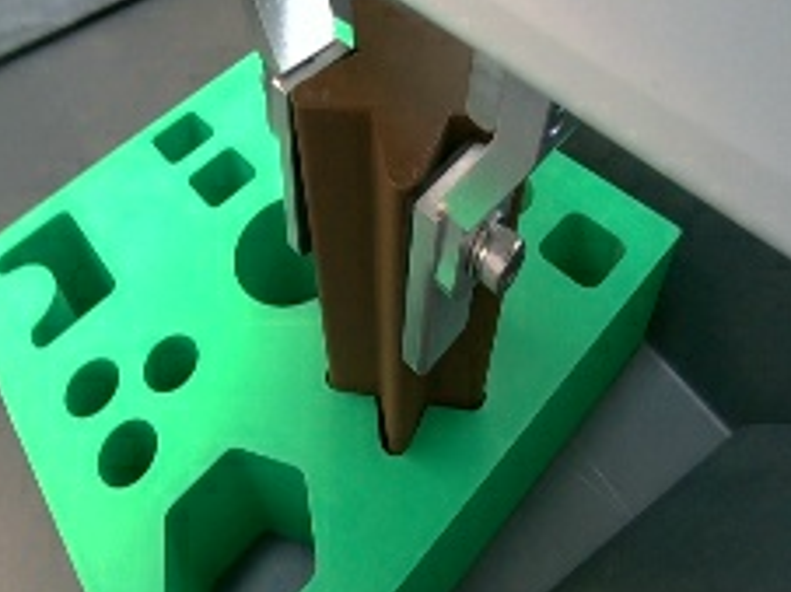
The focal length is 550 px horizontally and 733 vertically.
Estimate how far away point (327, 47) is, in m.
0.137
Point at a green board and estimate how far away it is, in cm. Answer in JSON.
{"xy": [148, 334], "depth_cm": 21.9}
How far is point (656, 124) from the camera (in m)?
0.067
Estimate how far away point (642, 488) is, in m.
0.221
